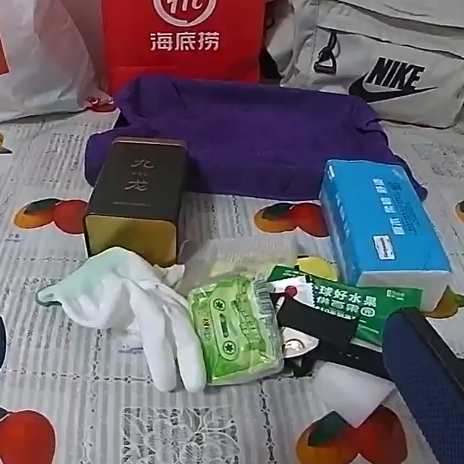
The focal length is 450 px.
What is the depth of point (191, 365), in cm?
28.7
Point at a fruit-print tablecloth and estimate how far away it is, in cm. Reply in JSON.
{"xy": [189, 463], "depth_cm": 25.5}
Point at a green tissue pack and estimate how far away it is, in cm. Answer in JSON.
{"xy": [234, 332], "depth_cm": 29.7}
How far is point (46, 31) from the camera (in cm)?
51.9
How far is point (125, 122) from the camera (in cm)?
55.3
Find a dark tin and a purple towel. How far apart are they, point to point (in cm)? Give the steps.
Dark tin: pixel (139, 197), depth ≈ 37.9 cm
Purple towel: pixel (240, 133), depth ≈ 59.0 cm
Difference in the image plane ≈ 13.1 cm
Depth difference = 59.0 - 37.9 = 21.1 cm
Total distance = √(difference in the image plane² + depth difference²) = √(13.1² + 21.1²) = 24.8 cm
